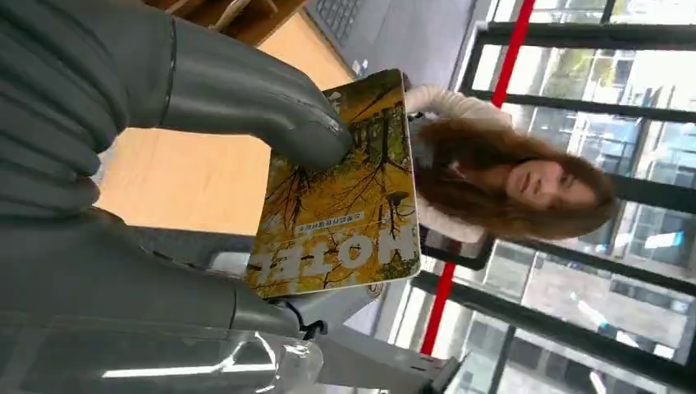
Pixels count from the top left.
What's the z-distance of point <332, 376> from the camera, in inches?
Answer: approx. 47.9 inches
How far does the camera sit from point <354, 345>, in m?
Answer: approx. 1.248 meters
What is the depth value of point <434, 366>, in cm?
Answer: approx. 117.9 centimeters
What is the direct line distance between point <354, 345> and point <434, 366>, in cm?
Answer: approx. 27.9 centimeters
